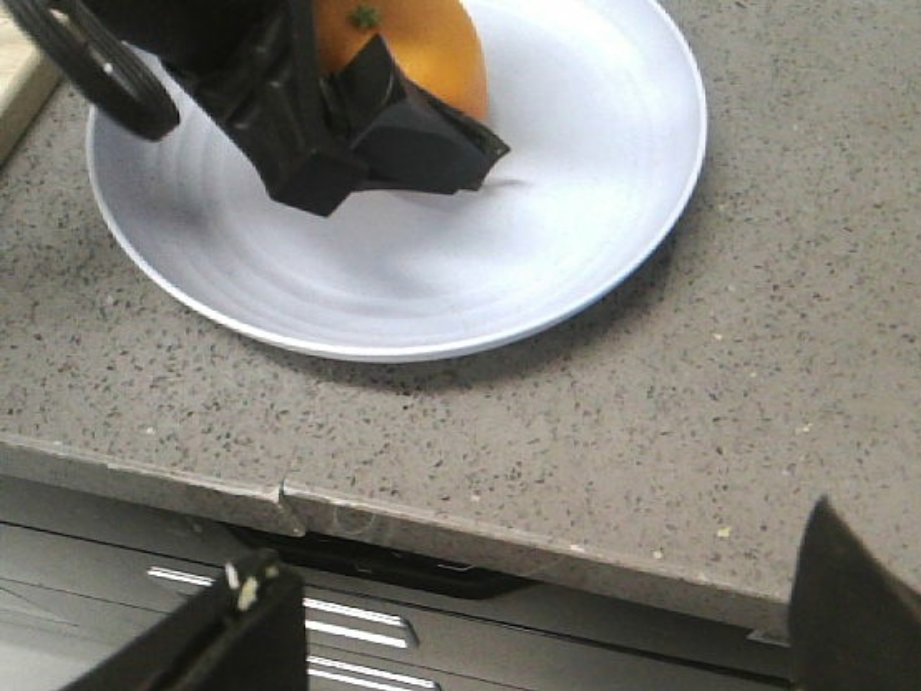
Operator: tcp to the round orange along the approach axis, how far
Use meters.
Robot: 0.203 meters
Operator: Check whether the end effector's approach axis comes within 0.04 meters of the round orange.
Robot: No
